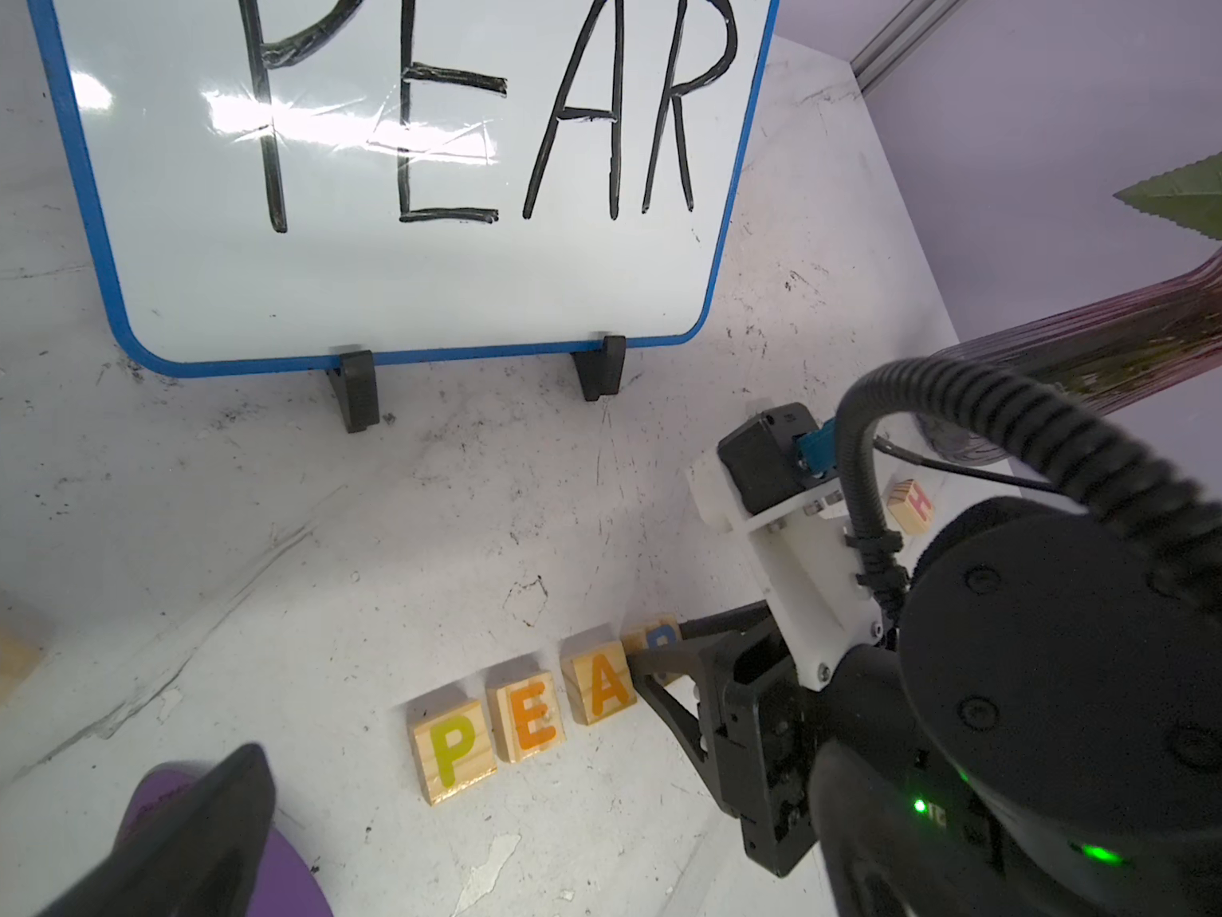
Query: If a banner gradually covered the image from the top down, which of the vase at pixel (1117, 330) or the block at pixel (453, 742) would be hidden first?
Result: The vase.
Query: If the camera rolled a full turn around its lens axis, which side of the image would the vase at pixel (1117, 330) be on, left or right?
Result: Right.
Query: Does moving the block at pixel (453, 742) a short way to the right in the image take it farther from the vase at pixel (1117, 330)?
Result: No.
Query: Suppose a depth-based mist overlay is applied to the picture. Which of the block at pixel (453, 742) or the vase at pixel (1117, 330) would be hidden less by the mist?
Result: The block.
